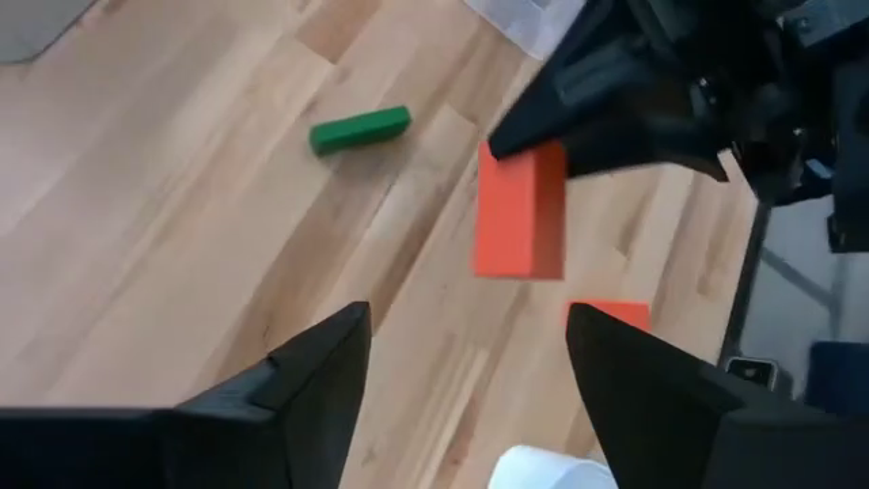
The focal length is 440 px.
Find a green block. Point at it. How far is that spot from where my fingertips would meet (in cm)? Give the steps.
Where the fingertips would meet: pixel (478, 325), depth ≈ 11.0 cm
Green block: pixel (360, 129), depth ≈ 31.7 cm
Ahead = object depth - fingertip depth = 31.7 - 11.0 = 20.7 cm
Right of the fingertips ≈ -6.5 cm
Down from the fingertips ≈ -10.5 cm
Total distance = √(ahead² + right² + down²) = √(20.7² + (-6.5)² + (-10.5)²) = 24.1 cm
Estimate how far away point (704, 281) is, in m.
0.439
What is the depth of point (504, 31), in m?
0.405
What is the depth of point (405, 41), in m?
0.369
